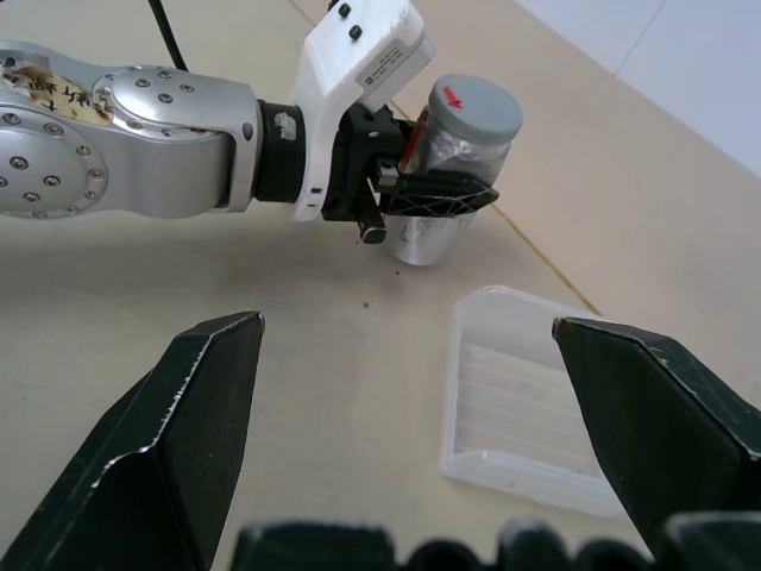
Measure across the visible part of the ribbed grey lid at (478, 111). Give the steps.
Physical size ~ 5.1 cm
Endpoints: (433, 88), (518, 131)
Size in pixels = sqrt((518 - 433)**2 + (131 - 88)**2) = 95 px
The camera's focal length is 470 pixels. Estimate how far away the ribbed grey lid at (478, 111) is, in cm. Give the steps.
Depth = focal length * physical size / size in pixels = 470 * 5.1 / 95 = 25.2 cm
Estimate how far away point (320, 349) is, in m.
0.255
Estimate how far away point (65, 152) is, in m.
0.179
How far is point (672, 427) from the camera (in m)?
0.067
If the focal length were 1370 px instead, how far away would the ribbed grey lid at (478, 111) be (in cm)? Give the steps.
Depth = focal length * physical size / size in pixels = 1370 * 5.1 / 95 = 73.5 cm
